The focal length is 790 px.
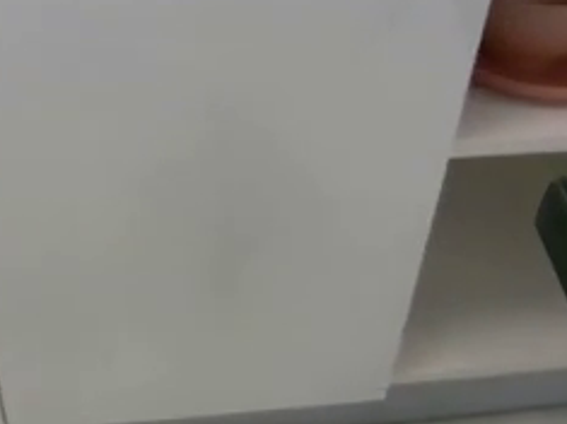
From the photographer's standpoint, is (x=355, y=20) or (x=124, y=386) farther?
(x=124, y=386)

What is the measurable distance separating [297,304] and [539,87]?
0.945 feet

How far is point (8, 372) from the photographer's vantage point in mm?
689

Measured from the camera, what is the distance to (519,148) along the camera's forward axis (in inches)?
28.02

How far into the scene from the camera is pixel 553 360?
0.866m

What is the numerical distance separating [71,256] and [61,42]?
0.184m

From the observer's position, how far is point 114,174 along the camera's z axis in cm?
59.7

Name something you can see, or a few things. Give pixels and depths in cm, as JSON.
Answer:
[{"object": "pink bowl", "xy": [551, 8], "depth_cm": 72.7}]

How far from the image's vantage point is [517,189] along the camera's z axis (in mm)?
1052

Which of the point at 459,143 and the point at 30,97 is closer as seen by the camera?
the point at 30,97

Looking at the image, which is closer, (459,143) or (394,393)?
(459,143)

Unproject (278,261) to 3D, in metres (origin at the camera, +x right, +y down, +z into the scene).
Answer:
(-0.005, 0.044, 0.683)

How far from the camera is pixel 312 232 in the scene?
671mm

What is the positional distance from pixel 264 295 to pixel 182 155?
165 mm

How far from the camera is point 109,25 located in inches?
20.86

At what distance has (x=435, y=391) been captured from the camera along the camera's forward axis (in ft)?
2.994

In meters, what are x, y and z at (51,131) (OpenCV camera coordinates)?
(-0.168, -0.058, 0.564)

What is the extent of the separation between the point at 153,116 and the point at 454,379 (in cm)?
45.6
